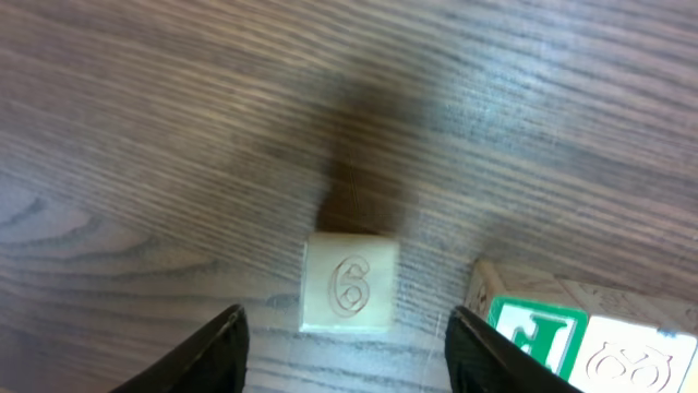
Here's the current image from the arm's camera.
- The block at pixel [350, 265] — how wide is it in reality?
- It's about 3.2 cm across.
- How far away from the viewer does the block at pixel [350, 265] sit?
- 12.0 cm, roughly.
